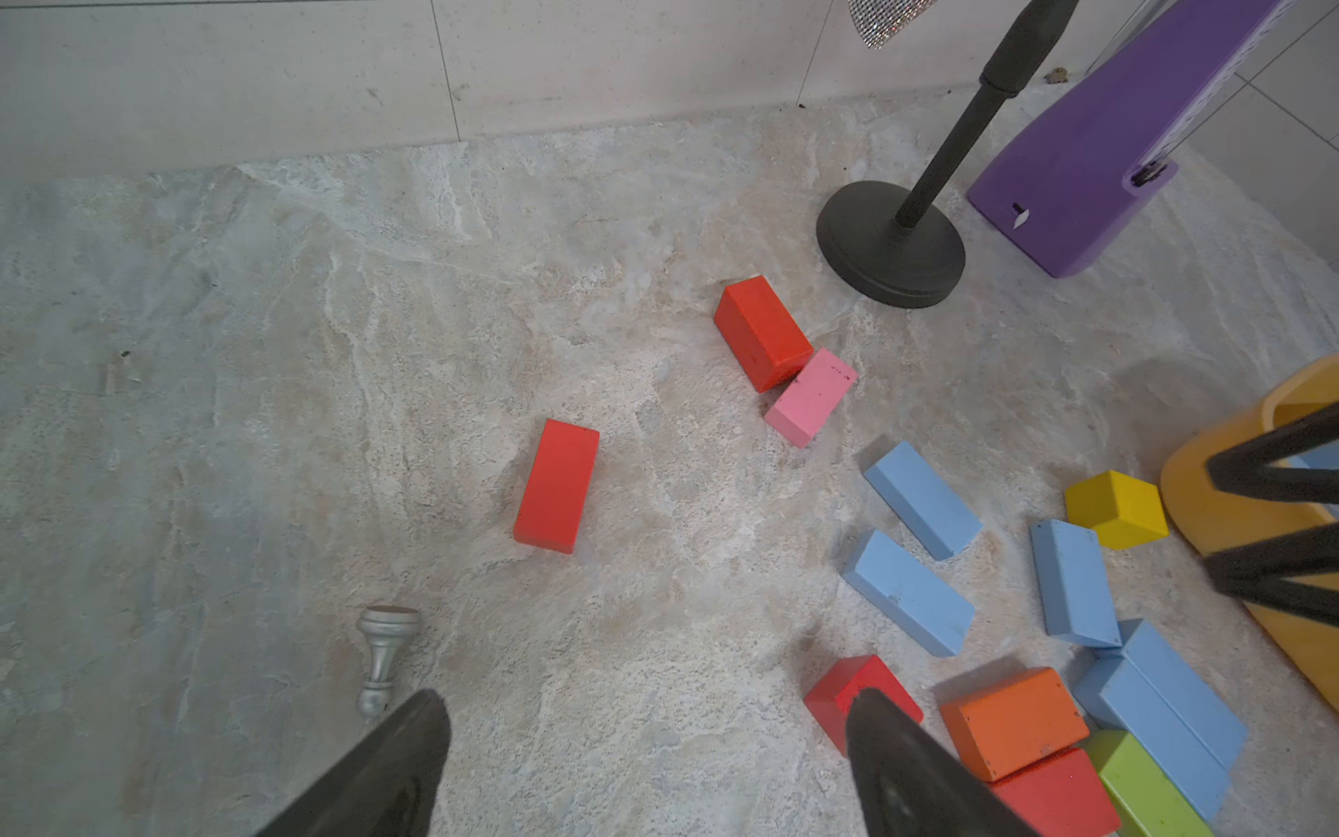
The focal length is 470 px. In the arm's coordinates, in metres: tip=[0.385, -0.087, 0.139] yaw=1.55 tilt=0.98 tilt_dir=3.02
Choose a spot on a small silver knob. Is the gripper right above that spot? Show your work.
Small silver knob: at (383, 653)
Where the gripper would land: (609, 709)
Error right in the picture ≈ -0.092 m
Error up in the picture ≈ 0.018 m
Picture right, in the arm's axes = (cos(yaw), sin(yaw)) = (cos(1.55), sin(1.55)) = (0.021, 1.000)
Picture up, in the arm's axes = (-sin(yaw), cos(yaw)) = (-1.000, 0.021)
Move = error right * picture right + error up * picture up = -0.092 * (0.021, 1.000) + 0.018 * (-1.000, 0.021) = (-0.020, -0.092) m
Target = tip + move = (0.385, -0.087) + (-0.020, -0.092) = (0.365, -0.179) m
Distance to move = sqrt((-0.020)^2 + (-0.092)^2) = 0.094 m
Lined up (within 0.02 m)? 0.094 >= 0.02, so no
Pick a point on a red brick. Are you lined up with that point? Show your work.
Red brick: at (556, 486)
Where the gripper would land: (609, 709)
Error right in the picture ≈ -0.031 m
Error up in the picture ≈ 0.088 m
Picture right, in the arm's axes = (cos(yaw), sin(yaw)) = (cos(1.55), sin(1.55)) = (0.021, 1.000)
Picture up, in the arm's axes = (-sin(yaw), cos(yaw)) = (-1.000, 0.021)
Move = error right * picture right + error up * picture up = -0.031 * (0.021, 1.000) + 0.088 * (-1.000, 0.021) = (-0.089, -0.029) m
Target = tip + move = (0.385, -0.087) + (-0.089, -0.029) = (0.296, -0.116) m
Distance to move = sqrt((-0.089)^2 + (-0.029)^2) = 0.094 m
Lined up (within 0.02 m)? 0.094 >= 0.02, so no
